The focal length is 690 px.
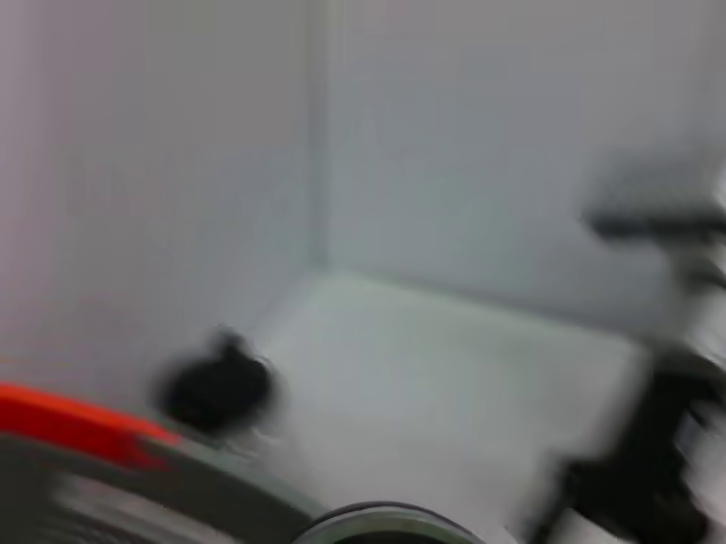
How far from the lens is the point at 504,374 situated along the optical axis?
27.12 inches

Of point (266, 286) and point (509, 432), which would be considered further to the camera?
point (266, 286)

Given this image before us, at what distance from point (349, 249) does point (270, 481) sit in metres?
0.569

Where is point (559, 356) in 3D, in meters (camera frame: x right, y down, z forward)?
(0.213, 0.084, 0.724)

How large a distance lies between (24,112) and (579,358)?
0.561 m

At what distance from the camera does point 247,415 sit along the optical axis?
0.461 m

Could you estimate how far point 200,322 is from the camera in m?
0.629

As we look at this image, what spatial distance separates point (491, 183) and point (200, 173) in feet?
1.093

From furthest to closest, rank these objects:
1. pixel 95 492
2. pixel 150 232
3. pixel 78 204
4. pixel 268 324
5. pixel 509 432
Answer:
pixel 268 324 > pixel 509 432 > pixel 150 232 > pixel 78 204 > pixel 95 492

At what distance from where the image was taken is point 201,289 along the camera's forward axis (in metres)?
0.620

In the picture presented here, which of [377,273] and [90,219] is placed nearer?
[90,219]

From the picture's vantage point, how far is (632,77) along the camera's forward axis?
0.674 metres

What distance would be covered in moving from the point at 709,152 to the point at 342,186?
1.266 ft

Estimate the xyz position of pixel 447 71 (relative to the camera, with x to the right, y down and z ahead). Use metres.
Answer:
(0.096, -0.213, 0.720)

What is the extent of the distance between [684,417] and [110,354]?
1.263 feet

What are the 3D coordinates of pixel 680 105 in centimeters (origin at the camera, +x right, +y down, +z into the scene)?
(31.3, -16.5, 67.4)

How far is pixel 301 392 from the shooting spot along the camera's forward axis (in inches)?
25.43

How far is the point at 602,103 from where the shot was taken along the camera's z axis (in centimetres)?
69.3

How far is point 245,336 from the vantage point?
0.719 metres

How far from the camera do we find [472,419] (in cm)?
62.9

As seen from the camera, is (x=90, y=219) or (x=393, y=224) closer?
(x=90, y=219)

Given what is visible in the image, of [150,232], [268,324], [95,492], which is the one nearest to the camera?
[95,492]

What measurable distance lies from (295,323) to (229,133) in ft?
0.737
